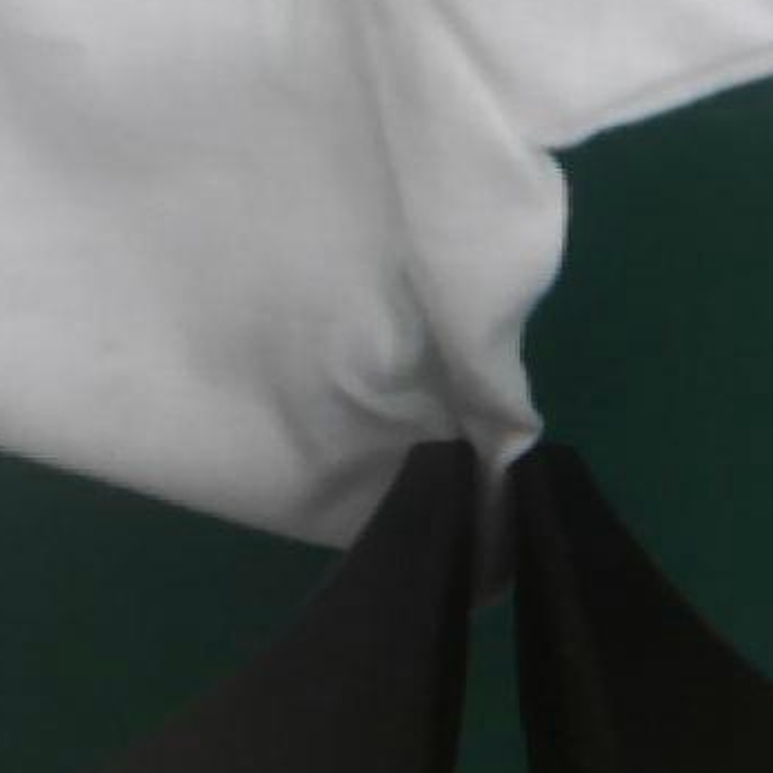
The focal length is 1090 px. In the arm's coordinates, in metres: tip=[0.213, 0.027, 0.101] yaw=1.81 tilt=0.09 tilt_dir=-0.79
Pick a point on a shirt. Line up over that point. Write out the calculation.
Shirt: pixel (105, 87)
Spot straight below the gripper: (506, 404)
Offset right in the image ≈ -0.046 m
Offset up in the image ≈ 0.043 m
Image right, in the arm's axes = (cos(yaw), sin(yaw)) = (cos(1.81), sin(1.81)) = (-0.237, 0.972)
Image up, in the arm's axes = (-sin(yaw), cos(yaw)) = (-0.972, -0.237)
Move = offset right × image right + offset up × image up = -0.046 × (-0.237, 0.972) + 0.043 × (-0.972, -0.237) = (-0.031, -0.055) m
New position = tip + move = (0.213, 0.027) + (-0.031, -0.055) = (0.182, -0.028) m
Distance to move = √((-0.031)² + (-0.055)²) = 0.063 m
Lined up already (within 0.02 m)? 0.063 ≥ 0.02, so no
